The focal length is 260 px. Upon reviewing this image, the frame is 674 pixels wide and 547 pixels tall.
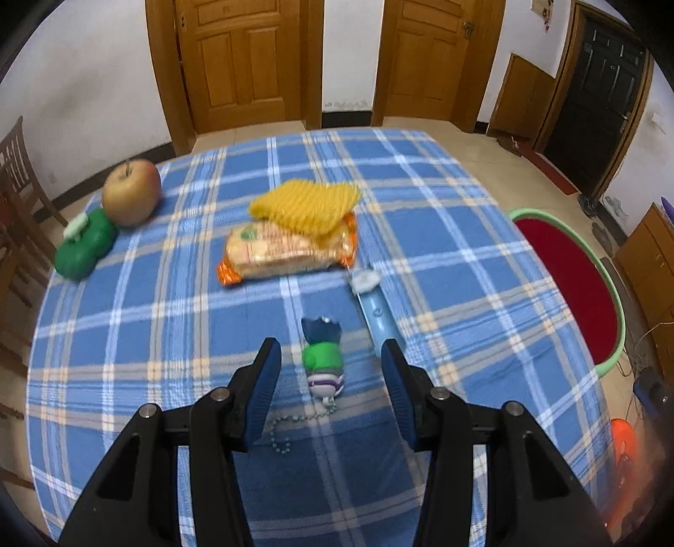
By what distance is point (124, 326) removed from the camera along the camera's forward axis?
0.149 meters

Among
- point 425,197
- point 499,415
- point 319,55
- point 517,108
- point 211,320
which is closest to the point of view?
point 499,415

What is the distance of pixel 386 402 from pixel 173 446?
0.112 m

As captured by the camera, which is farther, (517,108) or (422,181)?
(517,108)

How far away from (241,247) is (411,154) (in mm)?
250

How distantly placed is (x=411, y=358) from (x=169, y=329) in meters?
0.163

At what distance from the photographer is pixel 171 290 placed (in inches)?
6.70

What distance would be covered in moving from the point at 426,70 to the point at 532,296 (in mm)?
2115

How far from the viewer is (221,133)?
1.513m

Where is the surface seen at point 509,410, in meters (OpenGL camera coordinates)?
(0.057, -0.043, -0.062)

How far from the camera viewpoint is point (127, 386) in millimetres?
124

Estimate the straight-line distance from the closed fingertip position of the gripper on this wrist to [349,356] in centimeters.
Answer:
2.5

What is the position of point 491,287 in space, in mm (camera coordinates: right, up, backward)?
(128, -7, -183)

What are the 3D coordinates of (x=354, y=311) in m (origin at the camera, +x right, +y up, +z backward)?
(0.013, -0.022, -0.168)

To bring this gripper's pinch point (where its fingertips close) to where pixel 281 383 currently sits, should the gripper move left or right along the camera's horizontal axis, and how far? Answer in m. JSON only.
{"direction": "left", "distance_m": 0.030}

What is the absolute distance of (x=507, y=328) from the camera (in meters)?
0.162

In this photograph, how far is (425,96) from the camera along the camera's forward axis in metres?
1.633

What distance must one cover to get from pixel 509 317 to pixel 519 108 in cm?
262.8

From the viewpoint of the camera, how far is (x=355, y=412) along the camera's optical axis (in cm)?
13.1

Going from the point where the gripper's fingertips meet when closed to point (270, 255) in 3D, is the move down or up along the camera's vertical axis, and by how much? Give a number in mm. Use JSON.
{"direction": "up", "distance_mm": 50}

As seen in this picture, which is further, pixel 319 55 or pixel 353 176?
pixel 319 55

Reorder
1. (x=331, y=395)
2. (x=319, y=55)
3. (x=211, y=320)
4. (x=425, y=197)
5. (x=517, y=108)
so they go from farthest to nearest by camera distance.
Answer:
(x=517, y=108)
(x=319, y=55)
(x=425, y=197)
(x=211, y=320)
(x=331, y=395)

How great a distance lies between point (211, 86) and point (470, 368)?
1.968 metres

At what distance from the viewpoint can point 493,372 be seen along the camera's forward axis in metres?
0.143

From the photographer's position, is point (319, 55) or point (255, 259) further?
point (319, 55)

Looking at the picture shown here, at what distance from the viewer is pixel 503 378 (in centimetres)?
14.0

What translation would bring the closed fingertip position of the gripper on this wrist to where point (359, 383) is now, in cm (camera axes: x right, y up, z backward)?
(1.5, -2.6, -1.0)
